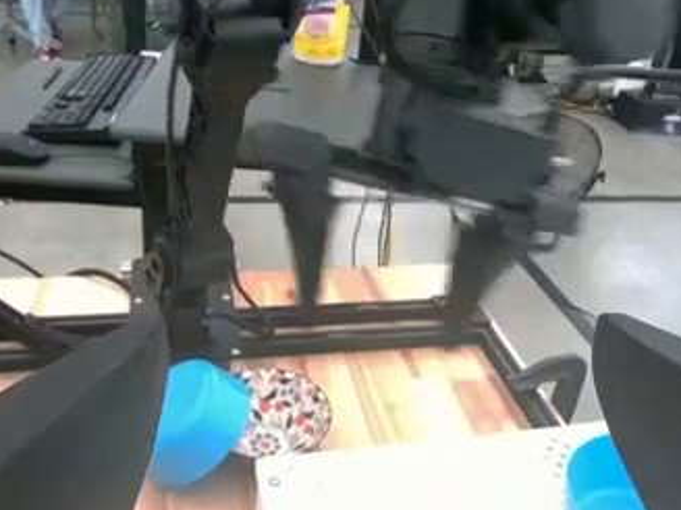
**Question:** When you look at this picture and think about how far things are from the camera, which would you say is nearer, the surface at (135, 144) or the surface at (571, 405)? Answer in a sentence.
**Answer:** That would be the surface at (571, 405).

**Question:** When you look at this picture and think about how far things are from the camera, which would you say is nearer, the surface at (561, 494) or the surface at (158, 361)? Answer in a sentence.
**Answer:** That would be the surface at (158, 361).

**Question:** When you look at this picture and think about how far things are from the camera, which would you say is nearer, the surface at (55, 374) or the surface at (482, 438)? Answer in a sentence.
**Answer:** That would be the surface at (55, 374).

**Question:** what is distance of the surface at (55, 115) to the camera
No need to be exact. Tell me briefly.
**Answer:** Close to 111 cm.

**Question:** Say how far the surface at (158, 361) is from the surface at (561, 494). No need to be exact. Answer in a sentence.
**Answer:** I'd say 46 cm.

